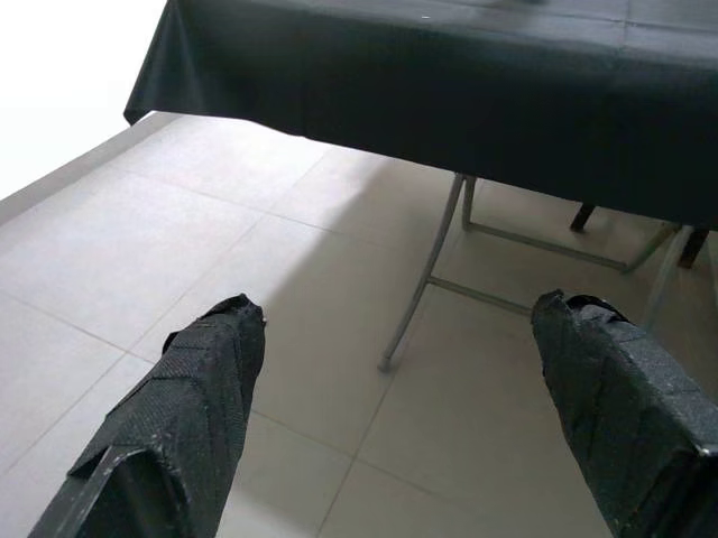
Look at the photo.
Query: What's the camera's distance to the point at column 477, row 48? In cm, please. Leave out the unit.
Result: 33.5
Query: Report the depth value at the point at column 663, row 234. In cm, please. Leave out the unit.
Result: 95.5
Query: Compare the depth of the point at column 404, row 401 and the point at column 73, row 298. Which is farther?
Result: point at column 73, row 298
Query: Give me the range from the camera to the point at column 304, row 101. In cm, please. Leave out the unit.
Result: 41.9
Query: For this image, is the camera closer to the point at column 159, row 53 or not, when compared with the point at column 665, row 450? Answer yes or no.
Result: no
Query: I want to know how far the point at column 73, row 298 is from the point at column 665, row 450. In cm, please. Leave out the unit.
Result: 124.6
